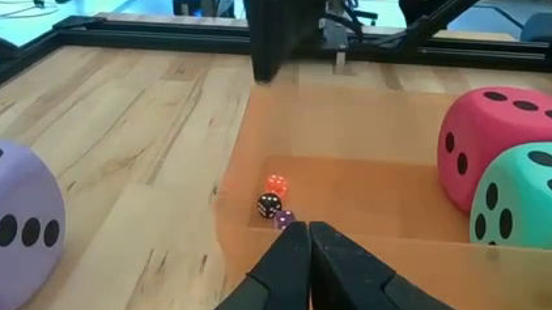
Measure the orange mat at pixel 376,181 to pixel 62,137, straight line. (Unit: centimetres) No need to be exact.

I get 30 cm.

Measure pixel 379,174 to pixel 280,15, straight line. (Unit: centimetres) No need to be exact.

I get 17 cm.

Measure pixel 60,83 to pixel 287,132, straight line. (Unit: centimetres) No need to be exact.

I get 31 cm.

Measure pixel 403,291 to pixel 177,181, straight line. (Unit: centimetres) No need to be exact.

I get 31 cm.

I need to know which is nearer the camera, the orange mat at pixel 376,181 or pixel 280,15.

That would be pixel 280,15.

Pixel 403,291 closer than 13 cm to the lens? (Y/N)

Y

